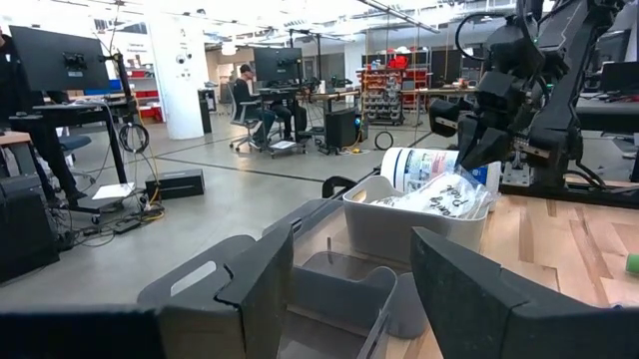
[request] Could you figure out which of the point at column 426, row 285 and the point at column 1, row 209 is farther away? Reply in plain English.
[reply] The point at column 1, row 209, it's more distant.
[request] Compute the norm of the vector from the point at column 342, row 314 to the point at column 478, row 338. Reply in plain English.
[reply] The distance is about 0.23m.
[request] At what distance from the camera does the point at column 478, row 338 appear? Reply in plain English.
[reply] Estimated at 0.07m.
[request] How much farther away does the point at column 169, row 199 sit than the point at column 342, row 314? Reply in plain English.
[reply] Looks like 2.24m.
[request] Give me the range from the camera to the point at column 72, row 114. Reply in plain English.
[reply] Looks like 1.97m.
